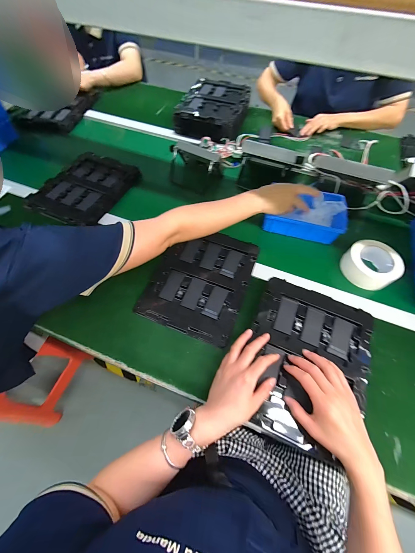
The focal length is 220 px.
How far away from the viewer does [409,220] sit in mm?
636

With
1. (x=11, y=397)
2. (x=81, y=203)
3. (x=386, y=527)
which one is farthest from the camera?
(x=11, y=397)

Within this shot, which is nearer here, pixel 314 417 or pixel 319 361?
pixel 314 417

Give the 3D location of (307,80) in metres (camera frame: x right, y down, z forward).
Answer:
(0.391, -0.762, 0.868)

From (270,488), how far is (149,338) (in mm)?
377

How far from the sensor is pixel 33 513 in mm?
251

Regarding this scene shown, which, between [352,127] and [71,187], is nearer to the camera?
[71,187]

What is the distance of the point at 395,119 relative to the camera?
0.806 m

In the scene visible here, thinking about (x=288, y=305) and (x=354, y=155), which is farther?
(x=354, y=155)

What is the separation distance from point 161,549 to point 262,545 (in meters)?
0.111

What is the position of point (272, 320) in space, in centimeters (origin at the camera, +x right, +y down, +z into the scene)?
(13.4, 8.9, 45.5)

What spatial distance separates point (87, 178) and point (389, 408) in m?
0.943

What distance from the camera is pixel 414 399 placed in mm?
415

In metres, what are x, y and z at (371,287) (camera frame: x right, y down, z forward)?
(0.386, 0.027, 0.524)

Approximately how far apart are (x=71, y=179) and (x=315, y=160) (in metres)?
0.753

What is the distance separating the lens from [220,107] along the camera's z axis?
2.623ft

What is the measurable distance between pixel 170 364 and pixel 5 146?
3.162ft

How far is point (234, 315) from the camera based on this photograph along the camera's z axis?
49.3cm

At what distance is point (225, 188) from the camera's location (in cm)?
71.1

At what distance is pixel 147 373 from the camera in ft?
1.436

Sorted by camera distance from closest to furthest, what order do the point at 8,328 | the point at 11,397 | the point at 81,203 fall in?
the point at 8,328 → the point at 81,203 → the point at 11,397

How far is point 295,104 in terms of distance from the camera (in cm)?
96.5

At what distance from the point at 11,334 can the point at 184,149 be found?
0.623 m
